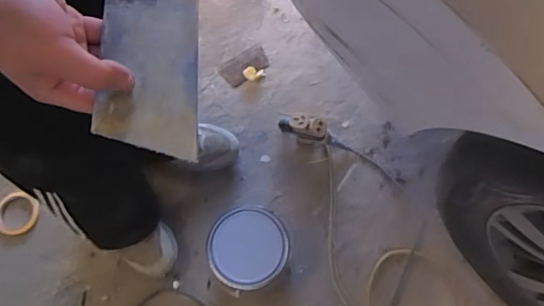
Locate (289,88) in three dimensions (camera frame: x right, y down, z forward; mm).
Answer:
(44, -166, 1230)

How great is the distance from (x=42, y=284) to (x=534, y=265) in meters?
0.970

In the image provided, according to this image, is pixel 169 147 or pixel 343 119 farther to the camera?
pixel 343 119

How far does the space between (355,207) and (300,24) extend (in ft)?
1.620

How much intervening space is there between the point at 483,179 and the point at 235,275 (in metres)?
0.454

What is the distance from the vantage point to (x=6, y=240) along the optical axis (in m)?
1.104

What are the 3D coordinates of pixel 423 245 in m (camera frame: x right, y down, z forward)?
(0.327, 0.197, 1.079)

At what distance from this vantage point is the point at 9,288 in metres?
1.060

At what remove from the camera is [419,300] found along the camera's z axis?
1048 millimetres

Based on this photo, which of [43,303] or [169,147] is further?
[43,303]

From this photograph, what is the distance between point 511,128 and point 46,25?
1.570 ft

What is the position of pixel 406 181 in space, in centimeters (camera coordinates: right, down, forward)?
(30.9, 6.3, 114.1)

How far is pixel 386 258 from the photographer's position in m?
1.079

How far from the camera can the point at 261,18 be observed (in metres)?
1.310

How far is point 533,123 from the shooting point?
1.694ft

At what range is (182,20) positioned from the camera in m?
0.386

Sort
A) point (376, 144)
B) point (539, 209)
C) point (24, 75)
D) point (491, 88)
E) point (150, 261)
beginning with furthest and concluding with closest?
point (376, 144) > point (150, 261) > point (539, 209) > point (491, 88) > point (24, 75)

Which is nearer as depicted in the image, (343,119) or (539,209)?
(539,209)

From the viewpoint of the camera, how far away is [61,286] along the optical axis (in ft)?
3.467

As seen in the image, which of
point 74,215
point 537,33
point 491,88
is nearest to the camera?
point 537,33

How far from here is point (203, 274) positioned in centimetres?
107.1

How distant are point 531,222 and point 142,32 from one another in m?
0.658

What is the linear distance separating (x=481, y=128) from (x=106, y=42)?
17.31 inches
